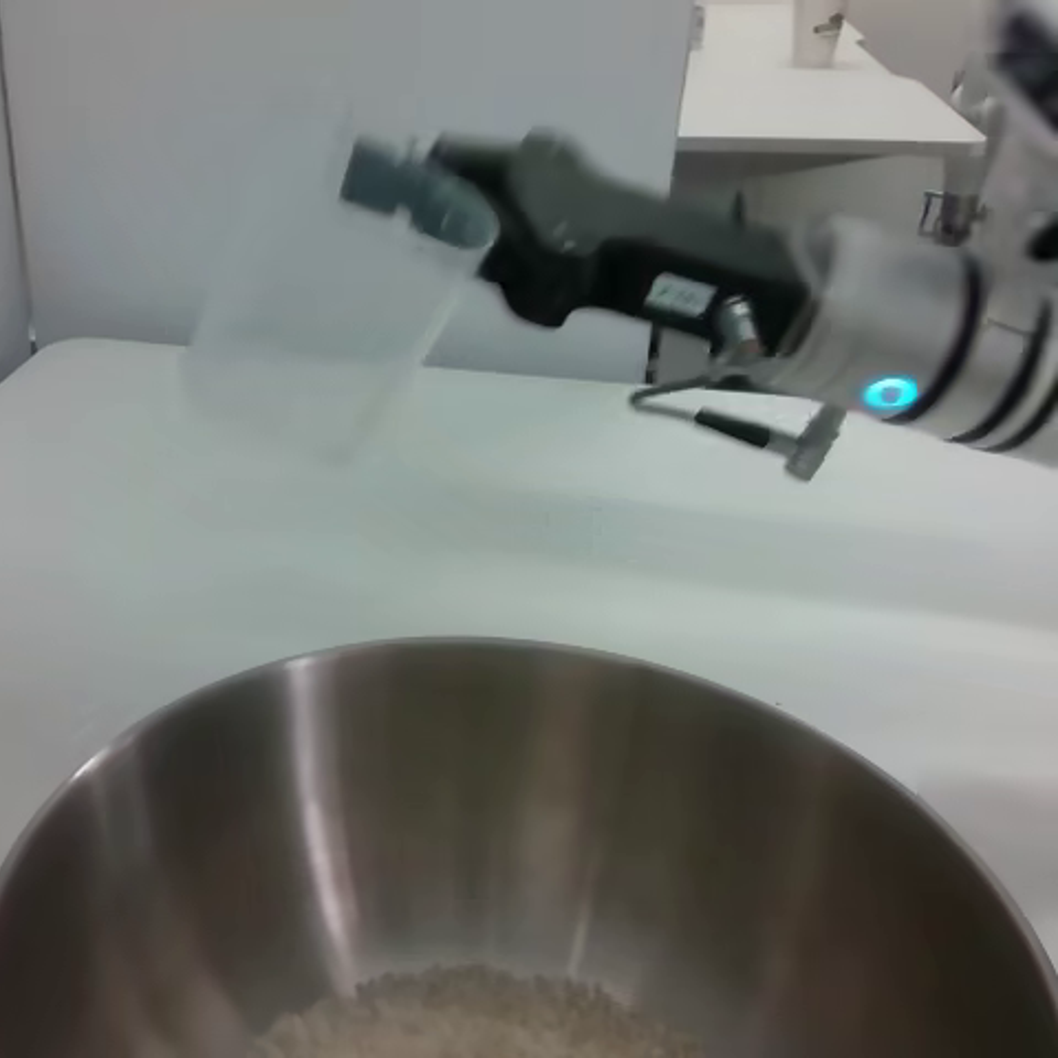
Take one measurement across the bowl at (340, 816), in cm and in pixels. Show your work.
Physical span ≈ 21.5 cm
Edge pixels: (14, 849), (966, 849)
Apparent span = 966 - 14 = 952 px
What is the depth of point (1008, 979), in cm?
28.0
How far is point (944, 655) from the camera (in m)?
0.531
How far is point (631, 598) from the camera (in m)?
0.568
